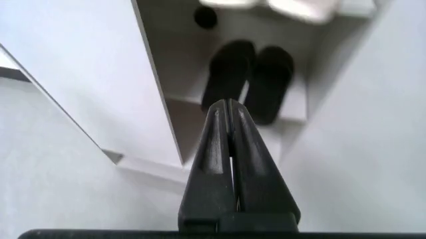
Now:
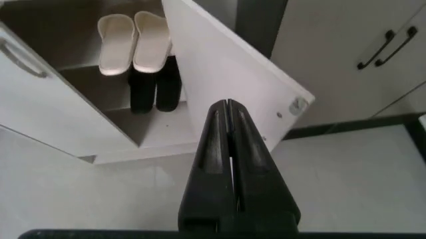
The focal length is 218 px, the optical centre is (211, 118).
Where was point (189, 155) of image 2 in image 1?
hidden
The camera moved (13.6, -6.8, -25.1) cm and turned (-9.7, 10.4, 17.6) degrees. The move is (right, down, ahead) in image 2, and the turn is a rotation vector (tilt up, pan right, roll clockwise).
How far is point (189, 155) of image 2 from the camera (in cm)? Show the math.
Same point in image 1: hidden, so can't triangulate
Depth: about 96.3 cm
